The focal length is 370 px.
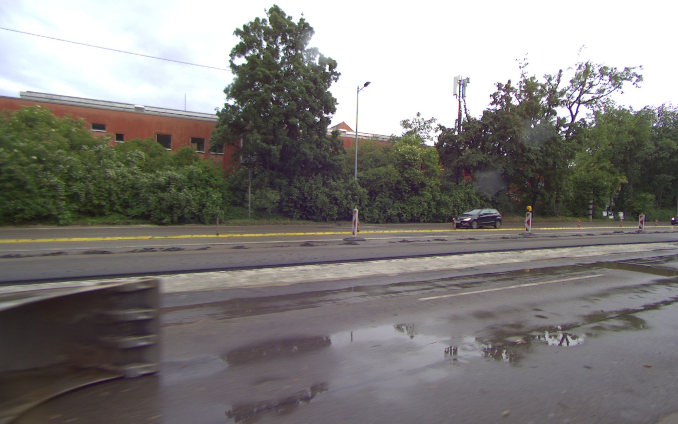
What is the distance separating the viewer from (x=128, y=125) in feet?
90.8

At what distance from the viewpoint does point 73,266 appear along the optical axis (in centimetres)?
781

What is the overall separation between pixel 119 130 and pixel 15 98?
20.3 ft

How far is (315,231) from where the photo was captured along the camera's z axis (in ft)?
58.2

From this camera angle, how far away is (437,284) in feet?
24.1

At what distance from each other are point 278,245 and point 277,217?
12.8 m

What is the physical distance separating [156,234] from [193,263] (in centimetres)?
723

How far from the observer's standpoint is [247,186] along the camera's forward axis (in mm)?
23227

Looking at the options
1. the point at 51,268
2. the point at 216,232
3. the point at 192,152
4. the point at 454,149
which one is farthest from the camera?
the point at 454,149

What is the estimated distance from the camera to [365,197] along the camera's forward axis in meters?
27.1

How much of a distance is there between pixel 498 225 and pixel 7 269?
80.9 feet

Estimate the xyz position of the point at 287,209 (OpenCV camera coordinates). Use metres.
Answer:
(-3.67, -0.16, 26.06)

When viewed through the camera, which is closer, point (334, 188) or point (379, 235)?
point (379, 235)

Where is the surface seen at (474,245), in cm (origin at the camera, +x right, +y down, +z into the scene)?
(501, 118, 1344)

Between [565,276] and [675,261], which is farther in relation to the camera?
[675,261]

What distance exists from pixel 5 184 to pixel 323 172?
1851 cm

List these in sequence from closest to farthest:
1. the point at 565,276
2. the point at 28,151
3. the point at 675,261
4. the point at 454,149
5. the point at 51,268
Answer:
1. the point at 51,268
2. the point at 565,276
3. the point at 675,261
4. the point at 28,151
5. the point at 454,149

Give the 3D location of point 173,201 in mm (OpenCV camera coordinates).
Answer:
(-9336, -585, 20835)

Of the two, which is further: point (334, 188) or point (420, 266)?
point (334, 188)

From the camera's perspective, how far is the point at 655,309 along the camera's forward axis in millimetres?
5678

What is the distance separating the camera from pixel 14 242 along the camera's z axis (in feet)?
37.9

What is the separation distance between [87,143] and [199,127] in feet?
29.6

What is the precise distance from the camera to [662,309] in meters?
5.68
